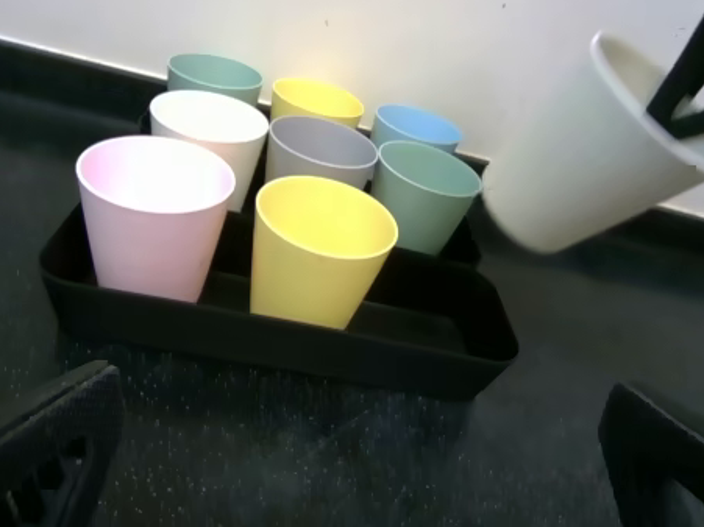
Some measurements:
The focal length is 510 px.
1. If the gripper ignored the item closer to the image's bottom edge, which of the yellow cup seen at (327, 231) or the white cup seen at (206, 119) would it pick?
the white cup
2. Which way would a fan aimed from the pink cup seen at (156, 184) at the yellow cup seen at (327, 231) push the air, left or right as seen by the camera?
right
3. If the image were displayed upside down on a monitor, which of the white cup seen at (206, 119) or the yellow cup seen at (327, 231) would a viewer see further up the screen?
the yellow cup
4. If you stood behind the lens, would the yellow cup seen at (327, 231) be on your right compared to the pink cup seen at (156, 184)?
yes
